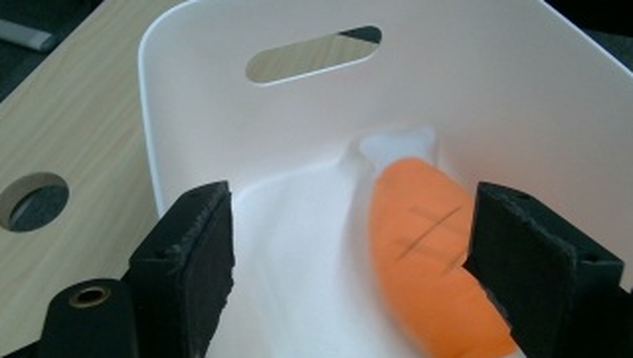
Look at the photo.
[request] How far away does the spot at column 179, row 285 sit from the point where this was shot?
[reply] Around 6.8 cm
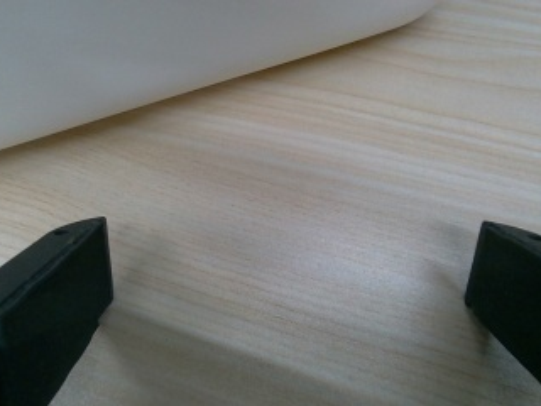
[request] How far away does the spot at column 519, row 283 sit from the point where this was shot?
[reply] Around 7.9 cm
